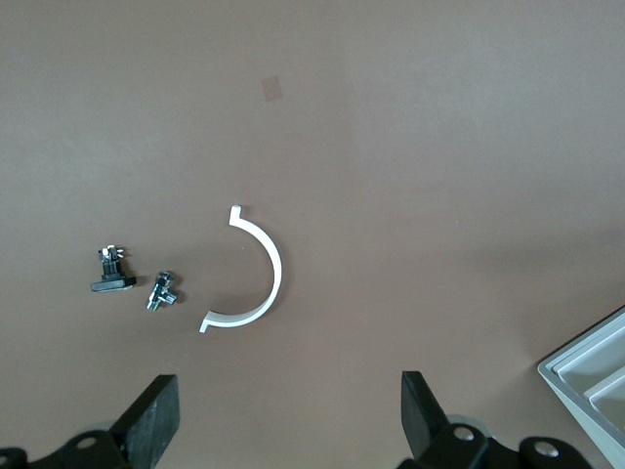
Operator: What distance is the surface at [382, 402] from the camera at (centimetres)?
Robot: 59.6 centimetres
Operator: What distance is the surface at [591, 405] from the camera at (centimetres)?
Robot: 47.4 centimetres
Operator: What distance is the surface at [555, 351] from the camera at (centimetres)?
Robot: 56.9 centimetres
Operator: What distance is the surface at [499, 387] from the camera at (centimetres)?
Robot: 58.4 centimetres
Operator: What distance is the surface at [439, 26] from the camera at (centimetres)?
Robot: 48.5 centimetres
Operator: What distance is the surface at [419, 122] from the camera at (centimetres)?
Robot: 51.0 centimetres
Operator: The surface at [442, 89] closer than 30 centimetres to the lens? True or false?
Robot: false
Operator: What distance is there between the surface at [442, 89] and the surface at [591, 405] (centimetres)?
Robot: 44.7 centimetres
